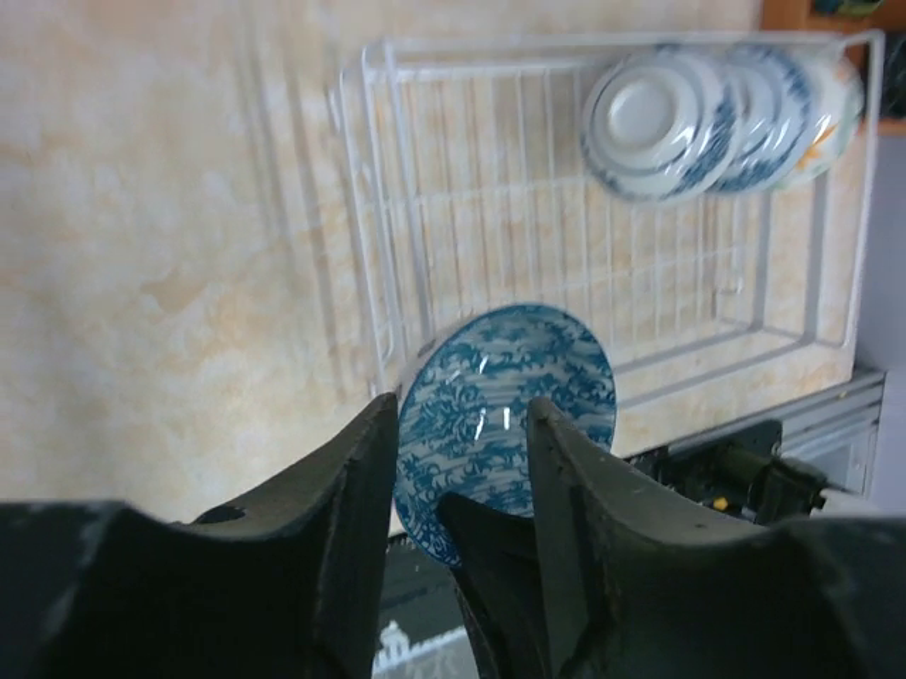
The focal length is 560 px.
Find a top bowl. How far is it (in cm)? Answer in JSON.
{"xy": [661, 135], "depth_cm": 36.4}
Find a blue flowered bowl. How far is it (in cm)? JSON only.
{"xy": [470, 389], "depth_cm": 25.2}
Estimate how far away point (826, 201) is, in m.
0.64
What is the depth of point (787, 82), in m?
0.39
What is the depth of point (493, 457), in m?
0.26
